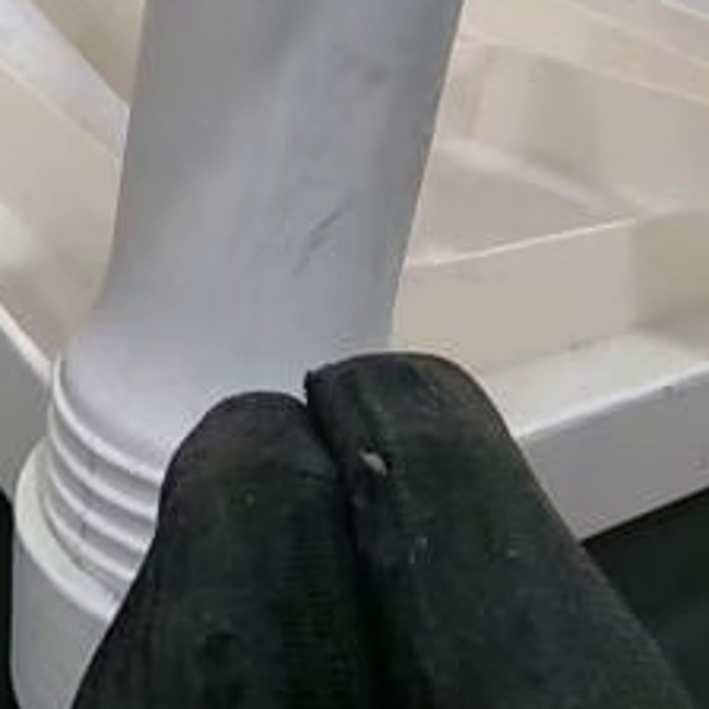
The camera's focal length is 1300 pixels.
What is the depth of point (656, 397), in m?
0.231
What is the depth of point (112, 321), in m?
0.151
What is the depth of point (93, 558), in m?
0.155
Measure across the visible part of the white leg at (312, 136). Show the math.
Actual span ≈ 3.4 cm
Opposite edges: (138, 98), (422, 161)
Span in the image = √((422 − 138)² + (161 − 98)²) = 291 px
